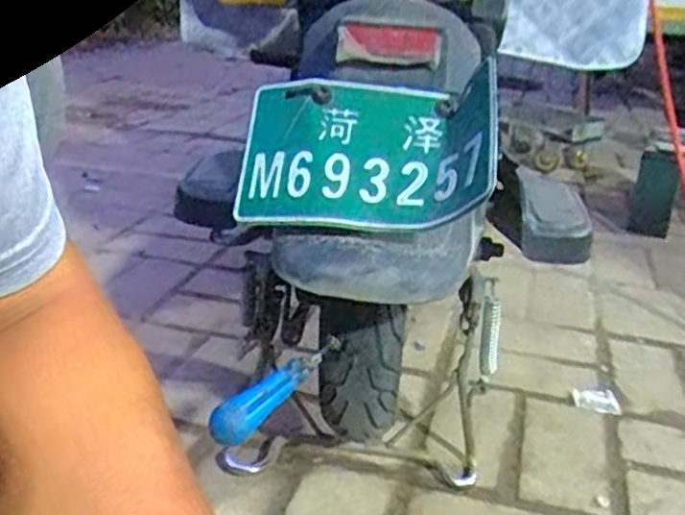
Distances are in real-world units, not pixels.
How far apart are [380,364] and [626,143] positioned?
1.863m

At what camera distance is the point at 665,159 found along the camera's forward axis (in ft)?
4.578

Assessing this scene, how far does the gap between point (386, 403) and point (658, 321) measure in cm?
69.4

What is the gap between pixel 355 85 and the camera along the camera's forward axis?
0.494 meters

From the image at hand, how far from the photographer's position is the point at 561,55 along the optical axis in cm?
126.7

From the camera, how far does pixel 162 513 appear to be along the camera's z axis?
253mm

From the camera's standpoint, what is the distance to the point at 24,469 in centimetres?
26.8

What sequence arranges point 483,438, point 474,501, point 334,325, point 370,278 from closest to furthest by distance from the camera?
point 370,278
point 334,325
point 474,501
point 483,438

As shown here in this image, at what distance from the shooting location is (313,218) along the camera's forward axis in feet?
1.516

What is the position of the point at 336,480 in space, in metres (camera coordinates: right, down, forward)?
(-0.006, 0.213, 0.698)

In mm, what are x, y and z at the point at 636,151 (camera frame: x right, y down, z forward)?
(833, -300, 2066)

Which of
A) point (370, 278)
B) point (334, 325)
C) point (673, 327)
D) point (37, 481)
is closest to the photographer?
point (37, 481)

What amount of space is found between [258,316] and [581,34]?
0.918 m

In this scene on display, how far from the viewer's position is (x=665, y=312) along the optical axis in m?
1.129

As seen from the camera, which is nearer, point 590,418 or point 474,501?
point 474,501

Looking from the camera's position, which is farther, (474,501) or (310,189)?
(474,501)

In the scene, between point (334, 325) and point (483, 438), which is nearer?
point (334, 325)

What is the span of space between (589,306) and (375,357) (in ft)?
2.247

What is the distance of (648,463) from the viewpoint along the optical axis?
74.9 centimetres

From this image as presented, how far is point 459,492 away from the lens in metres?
0.703

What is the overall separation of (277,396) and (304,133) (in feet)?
0.569

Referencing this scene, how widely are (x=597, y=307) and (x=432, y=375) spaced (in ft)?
1.130

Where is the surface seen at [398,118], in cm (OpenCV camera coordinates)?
(3.7, -9.1, 48.2)
